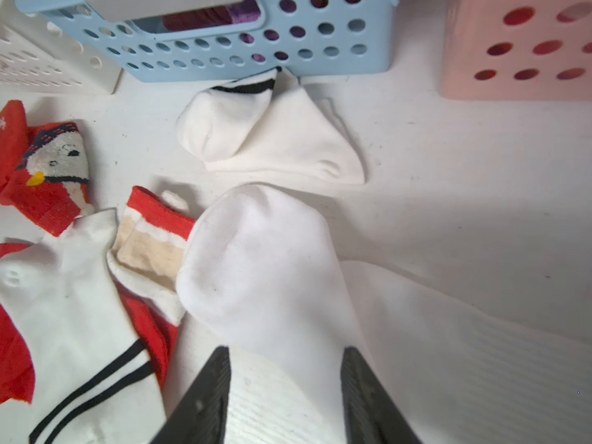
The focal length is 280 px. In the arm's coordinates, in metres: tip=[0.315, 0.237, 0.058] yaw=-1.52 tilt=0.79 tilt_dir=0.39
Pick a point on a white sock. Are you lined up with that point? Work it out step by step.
White sock: at (260, 281)
Spot straight below the gripper: (306, 344)
Offset right in the image ~ -0.025 m
Offset up in the image ~ 0.026 m
Image right, in the arm's axes = (cos(yaw), sin(yaw)) = (cos(-1.52), sin(-1.52)) = (0.051, -0.999)
Image up, in the arm's axes = (-sin(yaw), cos(yaw)) = (0.999, 0.051)
Move = offset right * image right + offset up * image up = -0.025 * (0.051, -0.999) + 0.026 * (0.999, 0.051) = (0.025, 0.026) m
New position = tip + move = (0.315, 0.237) + (0.025, 0.026) = (0.340, 0.263) m
Distance to move = sqrt(0.025**2 + 0.026**2) = 0.036 m
Lined up (within 0.02 m)? 0.036 >= 0.02, so no
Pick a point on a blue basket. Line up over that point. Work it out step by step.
Blue basket: at (334, 35)
Spot straight below the gripper: (306, 344)
Offset right in the image ~ 0.023 m
Offset up in the image ~ 0.136 m
Image right, in the arm's axes = (cos(yaw), sin(yaw)) = (cos(-1.52), sin(-1.52)) = (0.051, -0.999)
Image up, in the arm's axes = (-sin(yaw), cos(yaw)) = (0.999, 0.051)
Move = offset right * image right + offset up * image up = 0.023 * (0.051, -0.999) + 0.136 * (0.999, 0.051) = (0.137, -0.016) m
New position = tip + move = (0.315, 0.237) + (0.137, -0.016) = (0.452, 0.221) m
Distance to move = sqrt(0.137**2 + (-0.016)**2) = 0.138 m
Lined up before moving (within 0.02 m)? 0.138 >= 0.02, so no
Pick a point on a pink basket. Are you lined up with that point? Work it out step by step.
Pink basket: at (558, 29)
Spot straight below the gripper: (306, 344)
Offset right in the image ~ 0.098 m
Offset up in the image ~ 0.103 m
Image right, in the arm's axes = (cos(yaw), sin(yaw)) = (cos(-1.52), sin(-1.52)) = (0.051, -0.999)
Image up, in the arm's axes = (-sin(yaw), cos(yaw)) = (0.999, 0.051)
Move = offset right * image right + offset up * image up = 0.098 * (0.051, -0.999) + 0.103 * (0.999, 0.051) = (0.108, -0.093) m
New position = tip + move = (0.315, 0.237) + (0.108, -0.093) = (0.423, 0.144) m
Distance to move = sqrt(0.108**2 + (-0.093)**2) = 0.143 m
Lined up (within 0.02 m)? 0.143 >= 0.02, so no
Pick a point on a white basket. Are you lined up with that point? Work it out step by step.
White basket: at (14, 50)
Spot straight below the gripper: (306, 344)
Offset right in the image ~ -0.188 m
Offset up in the image ~ 0.167 m
Image right, in the arm's axes = (cos(yaw), sin(yaw)) = (cos(-1.52), sin(-1.52)) = (0.051, -0.999)
Image up, in the arm's axes = (-sin(yaw), cos(yaw)) = (0.999, 0.051)
Move = offset right * image right + offset up * image up = -0.188 * (0.051, -0.999) + 0.167 * (0.999, 0.051) = (0.157, 0.196) m
New position = tip + move = (0.315, 0.237) + (0.157, 0.196) = (0.472, 0.433) m
Distance to move = sqrt(0.157**2 + 0.196**2) = 0.251 m
Lined up (within 0.02 m)? 0.251 >= 0.02, so no
